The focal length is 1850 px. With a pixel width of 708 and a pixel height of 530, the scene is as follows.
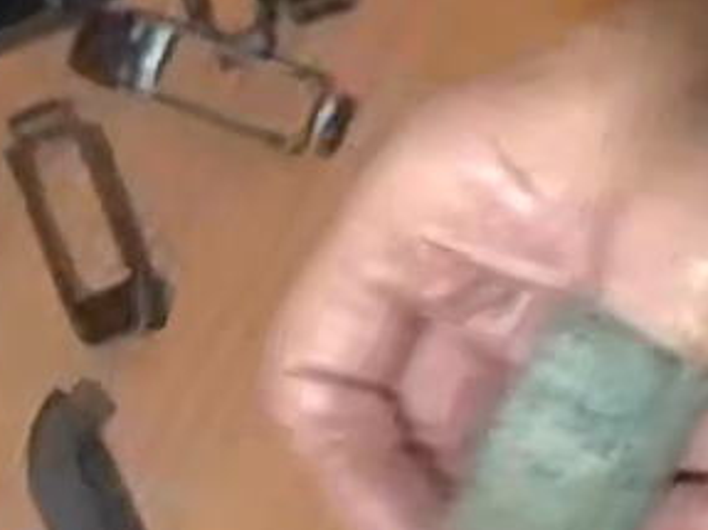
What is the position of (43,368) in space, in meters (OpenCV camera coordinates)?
(-0.062, 0.021, 0.365)

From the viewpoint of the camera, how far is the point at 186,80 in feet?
1.259

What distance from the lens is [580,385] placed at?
0.253 meters

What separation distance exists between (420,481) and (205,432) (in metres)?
0.091

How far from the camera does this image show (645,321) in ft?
0.827

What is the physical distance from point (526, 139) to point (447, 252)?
20 millimetres

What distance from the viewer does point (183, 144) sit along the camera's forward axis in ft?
1.251

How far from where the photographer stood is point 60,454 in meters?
0.345

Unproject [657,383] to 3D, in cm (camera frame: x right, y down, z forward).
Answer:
(4.1, 1.6, 25.3)

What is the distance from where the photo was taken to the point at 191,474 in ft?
1.179

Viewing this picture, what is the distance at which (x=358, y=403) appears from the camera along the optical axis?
28.2cm

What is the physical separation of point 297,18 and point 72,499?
0.115 m

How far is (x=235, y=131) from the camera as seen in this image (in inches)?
15.02

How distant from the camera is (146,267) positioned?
0.374 meters

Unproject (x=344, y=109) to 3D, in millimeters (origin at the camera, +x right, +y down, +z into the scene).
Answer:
(-2, -32, 388)

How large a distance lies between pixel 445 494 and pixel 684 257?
0.056 metres

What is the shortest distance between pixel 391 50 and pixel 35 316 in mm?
93

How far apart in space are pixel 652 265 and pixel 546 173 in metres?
0.024
